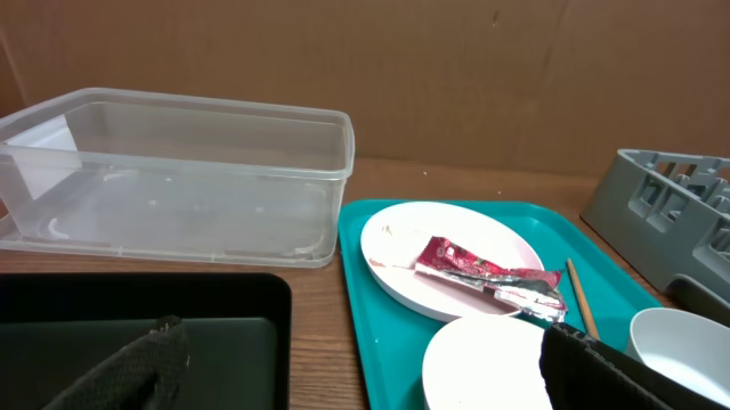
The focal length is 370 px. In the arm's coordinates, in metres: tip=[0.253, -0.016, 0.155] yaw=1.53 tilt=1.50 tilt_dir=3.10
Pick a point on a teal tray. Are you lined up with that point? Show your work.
Teal tray: at (365, 382)
Spot straight below the gripper: below the image
Offset right in the image ≈ 0.020 m
Offset up in the image ≈ 0.091 m
Image right, in the arm's axes = (cos(yaw), sin(yaw)) = (cos(1.53), sin(1.53)) = (0.041, 0.999)
Image up, in the arm's axes = (-sin(yaw), cos(yaw)) = (-0.999, 0.041)
Move = offset right · image right + offset up · image up = 0.020 · (0.041, 0.999) + 0.091 · (-0.999, 0.041) = (-0.090, 0.024) m
New position = tip + move = (0.253, -0.016) + (-0.090, 0.024) = (0.163, 0.008) m
Distance to move = √((-0.090)² + 0.024²) = 0.093 m
Lined up (within 0.02 m)? 0.093 ≥ 0.02, so no
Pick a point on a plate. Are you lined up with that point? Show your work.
Plate: at (434, 228)
Spot straight below the gripper: below the image
Offset right in the image ≈ 0.099 m
Offset up in the image ≈ 0.297 m
Image right, in the arm's axes = (cos(yaw), sin(yaw)) = (cos(1.53), sin(1.53)) = (0.041, 0.999)
Image up, in the arm's axes = (-sin(yaw), cos(yaw)) = (-0.999, 0.041)
Move = offset right · image right + offset up · image up = 0.099 · (0.041, 0.999) + 0.297 · (-0.999, 0.041) = (-0.293, 0.111) m
New position = tip + move = (0.253, -0.016) + (-0.293, 0.111) = (-0.040, 0.095) m
Distance to move = √((-0.293)² + 0.111²) = 0.313 m
Lined up (within 0.02 m)? 0.313 ≥ 0.02, so no
